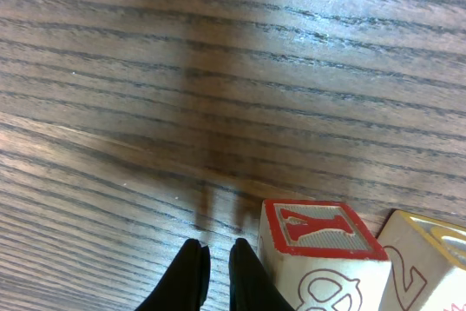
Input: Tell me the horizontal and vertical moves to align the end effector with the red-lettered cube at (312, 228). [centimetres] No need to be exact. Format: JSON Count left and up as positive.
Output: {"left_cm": -3, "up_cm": 2}
